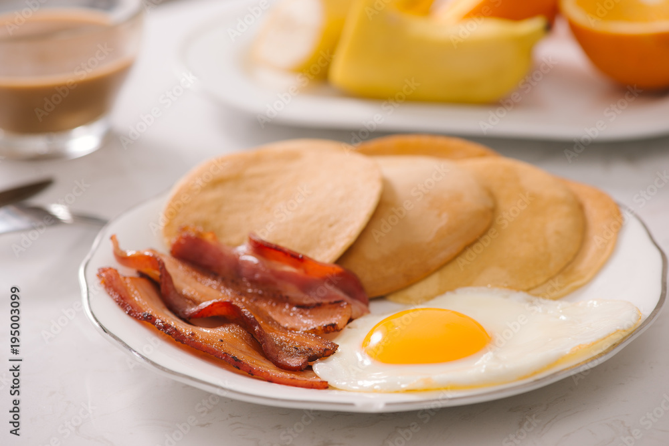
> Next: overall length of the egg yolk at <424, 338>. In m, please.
0.041 m
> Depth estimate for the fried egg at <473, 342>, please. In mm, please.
330 mm
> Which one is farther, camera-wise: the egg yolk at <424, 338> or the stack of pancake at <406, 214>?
the stack of pancake
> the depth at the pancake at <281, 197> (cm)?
40.6 cm
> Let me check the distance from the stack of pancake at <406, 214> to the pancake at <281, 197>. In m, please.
0.054 m
